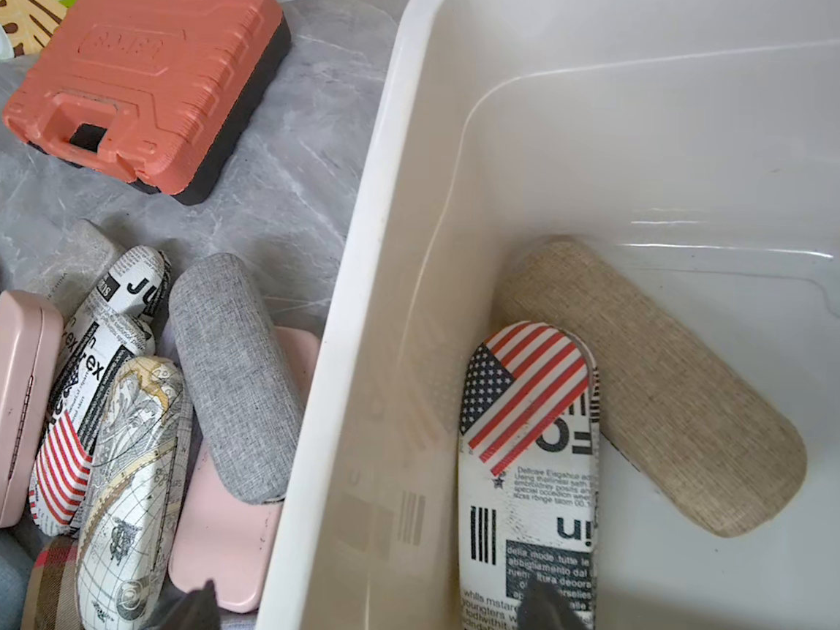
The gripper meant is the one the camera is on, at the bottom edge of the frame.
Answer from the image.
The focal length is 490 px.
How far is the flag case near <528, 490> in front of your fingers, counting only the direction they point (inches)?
Looks like 4.5 inches.
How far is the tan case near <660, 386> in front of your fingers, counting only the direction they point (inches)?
Looks like 5.4 inches.
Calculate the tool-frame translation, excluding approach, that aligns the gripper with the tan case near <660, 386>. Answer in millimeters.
Move 143 millimeters to the right and 36 millimeters down.
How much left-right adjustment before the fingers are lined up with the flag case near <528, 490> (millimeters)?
79 millimeters to the right, roughly.
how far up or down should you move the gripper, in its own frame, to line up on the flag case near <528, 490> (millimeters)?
The gripper should go 75 millimeters down.
